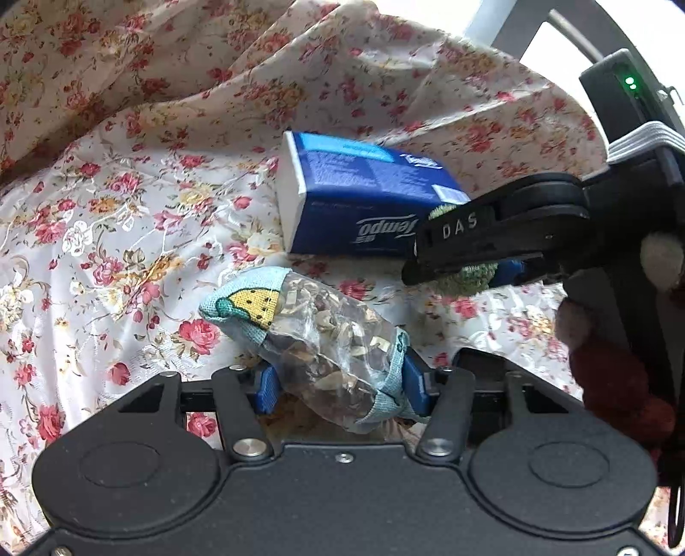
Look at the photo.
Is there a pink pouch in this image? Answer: No
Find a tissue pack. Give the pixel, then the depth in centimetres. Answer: (363, 200), 21.5 cm
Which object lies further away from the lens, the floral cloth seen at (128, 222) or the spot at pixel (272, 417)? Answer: The floral cloth seen at (128, 222)
